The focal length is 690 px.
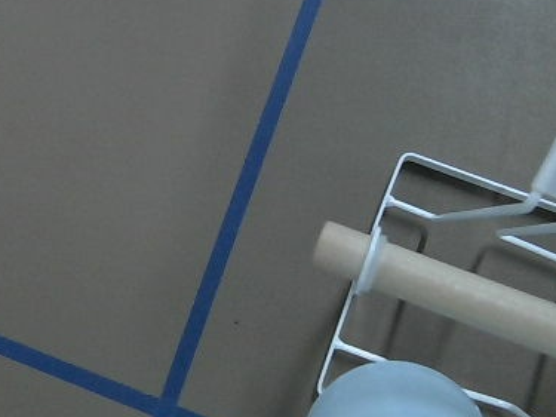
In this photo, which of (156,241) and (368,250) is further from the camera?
(156,241)

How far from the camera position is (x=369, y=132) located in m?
0.367

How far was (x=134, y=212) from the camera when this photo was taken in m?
0.377

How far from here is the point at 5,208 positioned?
0.386 metres

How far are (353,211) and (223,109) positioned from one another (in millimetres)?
91

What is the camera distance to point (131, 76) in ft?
1.269

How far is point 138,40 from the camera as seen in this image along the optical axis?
0.389 m

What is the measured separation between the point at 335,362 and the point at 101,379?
12.6 centimetres

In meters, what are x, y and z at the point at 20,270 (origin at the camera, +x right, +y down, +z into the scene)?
(-0.144, 0.035, 0.380)

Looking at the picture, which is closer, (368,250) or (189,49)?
(368,250)

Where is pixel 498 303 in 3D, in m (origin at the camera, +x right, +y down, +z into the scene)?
(0.058, 0.025, 0.182)

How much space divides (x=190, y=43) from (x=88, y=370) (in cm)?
18.8

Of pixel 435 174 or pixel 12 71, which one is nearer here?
pixel 435 174

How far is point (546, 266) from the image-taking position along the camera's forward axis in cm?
34.7

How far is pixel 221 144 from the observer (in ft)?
1.233

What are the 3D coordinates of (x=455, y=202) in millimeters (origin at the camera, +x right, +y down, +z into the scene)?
(92, -3, 355)

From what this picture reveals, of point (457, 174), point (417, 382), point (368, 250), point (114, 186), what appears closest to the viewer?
point (368, 250)

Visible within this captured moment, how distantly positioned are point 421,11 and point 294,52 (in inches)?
2.83

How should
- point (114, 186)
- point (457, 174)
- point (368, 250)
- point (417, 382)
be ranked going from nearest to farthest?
point (368, 250) → point (417, 382) → point (457, 174) → point (114, 186)

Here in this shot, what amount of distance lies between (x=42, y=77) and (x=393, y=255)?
0.280 metres

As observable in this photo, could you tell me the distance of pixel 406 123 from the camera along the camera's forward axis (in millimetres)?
365

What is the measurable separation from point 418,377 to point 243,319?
0.442ft

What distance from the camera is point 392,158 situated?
0.364 m
